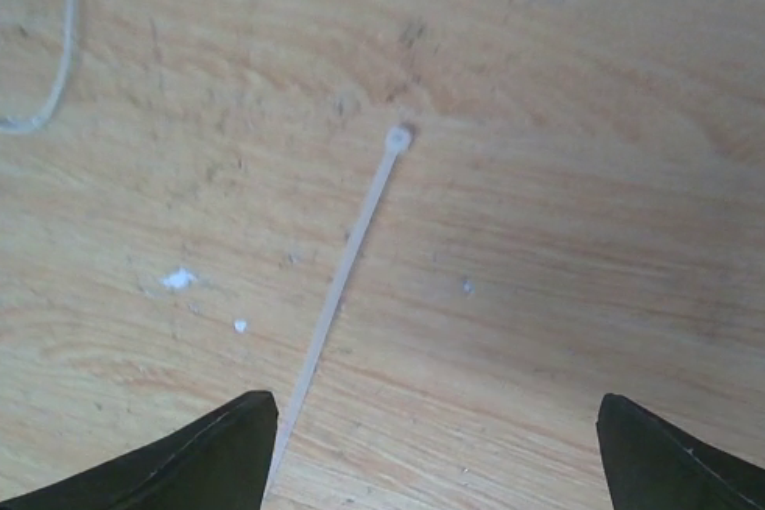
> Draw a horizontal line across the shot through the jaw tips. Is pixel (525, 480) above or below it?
below
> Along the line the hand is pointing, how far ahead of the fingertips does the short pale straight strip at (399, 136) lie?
11 cm
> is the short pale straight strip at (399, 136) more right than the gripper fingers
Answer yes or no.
no
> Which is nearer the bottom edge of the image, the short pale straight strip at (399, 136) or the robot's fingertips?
the robot's fingertips
